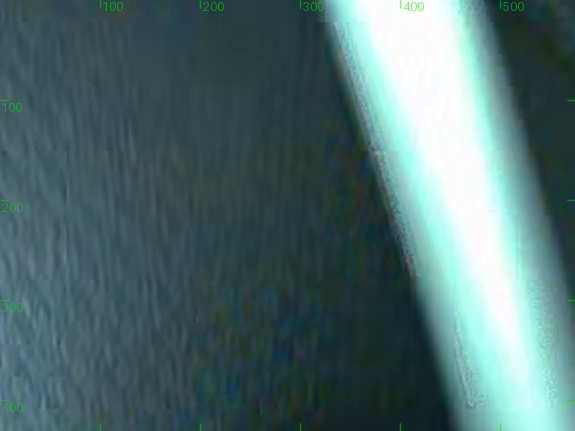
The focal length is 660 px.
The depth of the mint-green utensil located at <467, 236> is 10.1 centimeters.
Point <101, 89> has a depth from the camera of 10.7 centimeters.
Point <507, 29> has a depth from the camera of 10.6 centimeters.
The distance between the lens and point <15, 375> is 10.2 centimeters.
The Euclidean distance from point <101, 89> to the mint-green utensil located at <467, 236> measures 6.2 centimeters.
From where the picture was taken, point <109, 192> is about 10.4 centimeters away.
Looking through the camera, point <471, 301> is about 9.9 centimeters away.
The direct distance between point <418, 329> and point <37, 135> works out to 6.7 centimeters.
